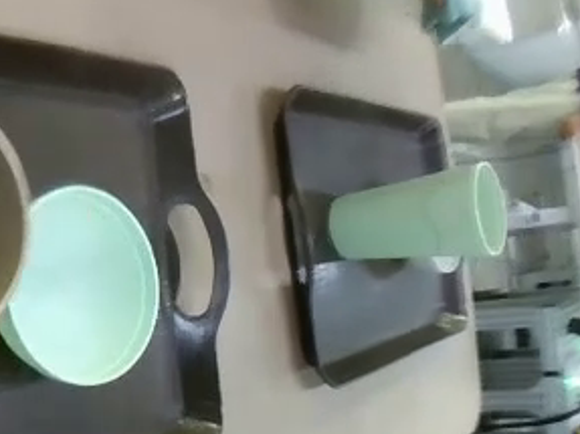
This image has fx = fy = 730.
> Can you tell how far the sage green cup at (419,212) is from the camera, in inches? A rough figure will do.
27 in
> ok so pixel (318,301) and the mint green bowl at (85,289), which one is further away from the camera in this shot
pixel (318,301)
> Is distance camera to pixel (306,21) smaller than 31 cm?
no
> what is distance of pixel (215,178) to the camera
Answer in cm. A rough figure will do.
60 cm
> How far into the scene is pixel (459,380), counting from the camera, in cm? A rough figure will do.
100 cm
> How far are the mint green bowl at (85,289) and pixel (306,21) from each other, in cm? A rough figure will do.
46 cm
